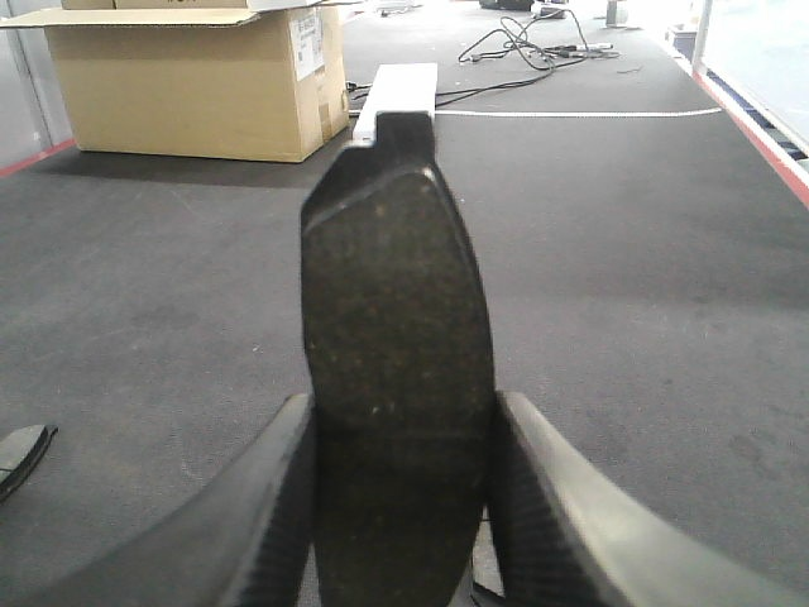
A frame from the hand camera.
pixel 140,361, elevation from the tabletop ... 0 cm
